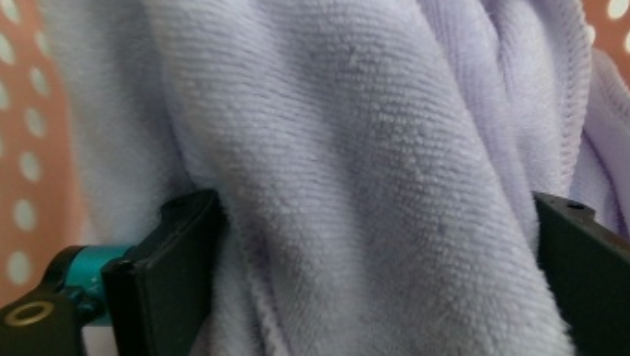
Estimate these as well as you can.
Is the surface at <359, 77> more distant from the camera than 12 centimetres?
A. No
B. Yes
A
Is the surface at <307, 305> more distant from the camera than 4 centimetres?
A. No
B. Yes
B
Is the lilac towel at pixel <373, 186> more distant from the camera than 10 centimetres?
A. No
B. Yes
A
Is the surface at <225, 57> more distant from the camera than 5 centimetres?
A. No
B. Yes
B
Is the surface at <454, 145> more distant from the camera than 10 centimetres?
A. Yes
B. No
B
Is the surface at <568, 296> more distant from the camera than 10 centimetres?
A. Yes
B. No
B
